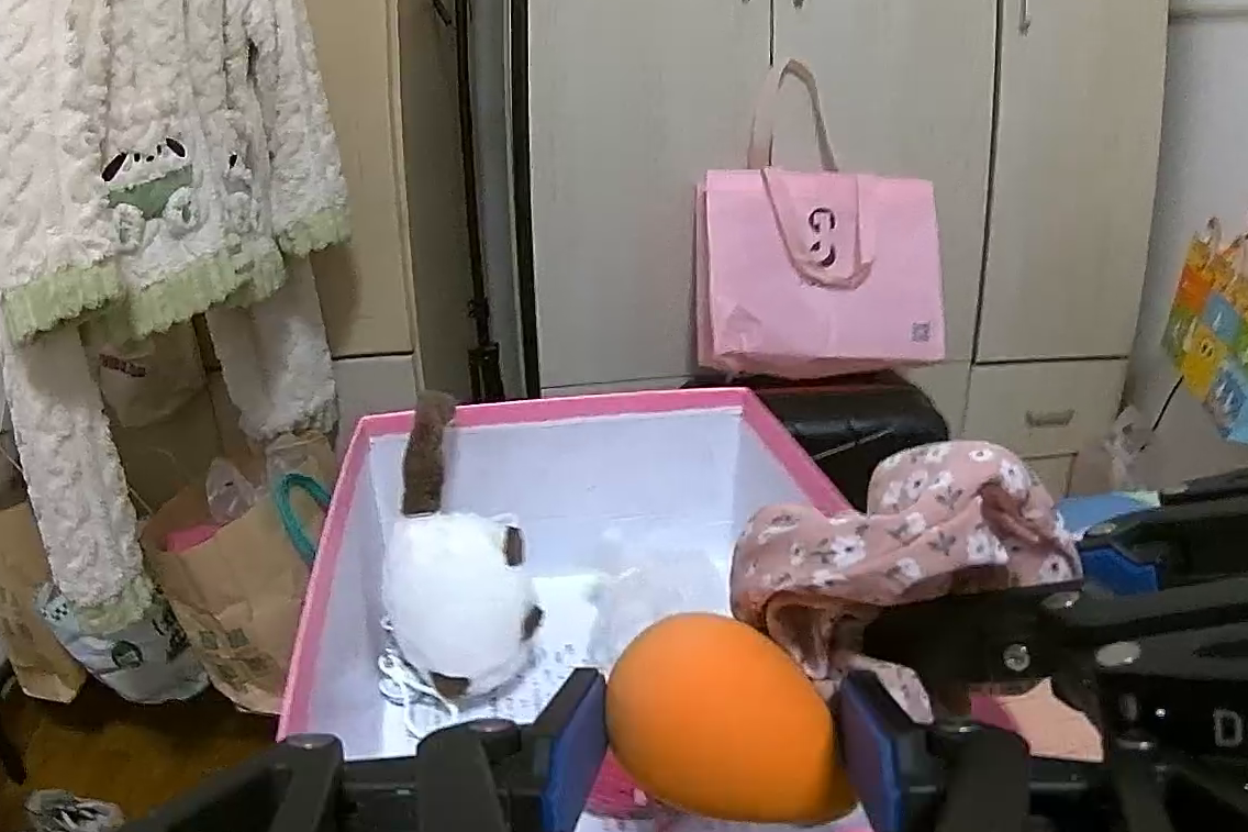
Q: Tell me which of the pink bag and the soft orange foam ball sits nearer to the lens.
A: the soft orange foam ball
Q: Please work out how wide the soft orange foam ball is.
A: approximately 4.1 cm
